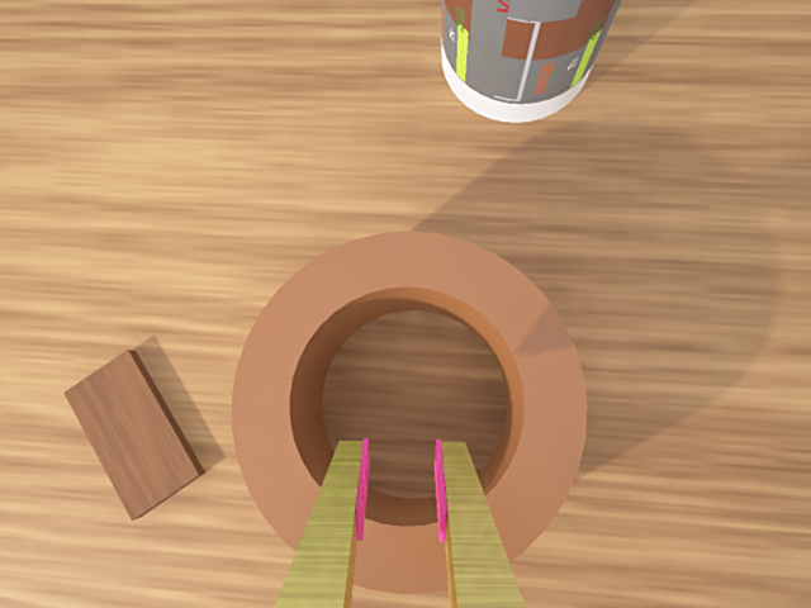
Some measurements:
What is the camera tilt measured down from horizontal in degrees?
79 deg
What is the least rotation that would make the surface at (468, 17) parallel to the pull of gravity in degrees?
0 deg
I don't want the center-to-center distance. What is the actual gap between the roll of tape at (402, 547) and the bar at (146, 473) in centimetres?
3 cm
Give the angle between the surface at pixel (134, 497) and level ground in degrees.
0 deg
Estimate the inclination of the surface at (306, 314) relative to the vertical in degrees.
90 deg
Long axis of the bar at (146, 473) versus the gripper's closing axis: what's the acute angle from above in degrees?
55 deg
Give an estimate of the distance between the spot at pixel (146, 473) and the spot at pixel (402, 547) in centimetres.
12 cm
